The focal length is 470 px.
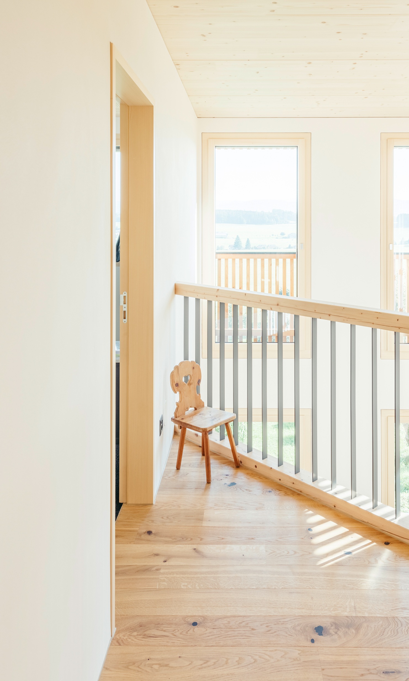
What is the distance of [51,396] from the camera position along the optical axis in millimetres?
984

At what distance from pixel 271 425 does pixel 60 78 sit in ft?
13.5

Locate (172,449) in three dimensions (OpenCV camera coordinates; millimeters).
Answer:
(-210, 710, 3037)

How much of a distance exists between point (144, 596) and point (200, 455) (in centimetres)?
130

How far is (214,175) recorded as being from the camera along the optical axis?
14.8 ft

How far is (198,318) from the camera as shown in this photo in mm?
3096

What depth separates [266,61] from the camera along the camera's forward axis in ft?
9.82

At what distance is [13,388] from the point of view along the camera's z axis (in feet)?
2.65

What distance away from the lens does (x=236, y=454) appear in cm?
276

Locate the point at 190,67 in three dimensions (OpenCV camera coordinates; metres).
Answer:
(-0.09, -1.79, 3.06)

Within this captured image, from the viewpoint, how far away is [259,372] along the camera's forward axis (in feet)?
14.6

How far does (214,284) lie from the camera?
4594 mm

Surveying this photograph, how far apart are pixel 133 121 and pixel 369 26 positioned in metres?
1.41

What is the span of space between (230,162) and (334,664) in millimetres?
4110

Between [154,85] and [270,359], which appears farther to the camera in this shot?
[270,359]

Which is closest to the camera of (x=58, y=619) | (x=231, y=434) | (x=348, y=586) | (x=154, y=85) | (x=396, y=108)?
(x=58, y=619)

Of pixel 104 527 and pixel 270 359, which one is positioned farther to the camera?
pixel 270 359

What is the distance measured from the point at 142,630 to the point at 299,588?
58cm

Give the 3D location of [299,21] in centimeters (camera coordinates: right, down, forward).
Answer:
(50, -166, 244)

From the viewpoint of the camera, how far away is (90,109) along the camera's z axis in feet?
4.08

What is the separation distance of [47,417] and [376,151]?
4367 millimetres

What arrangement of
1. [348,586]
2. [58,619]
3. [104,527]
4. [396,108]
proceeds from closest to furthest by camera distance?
1. [58,619]
2. [104,527]
3. [348,586]
4. [396,108]

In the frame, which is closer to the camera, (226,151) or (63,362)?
(63,362)
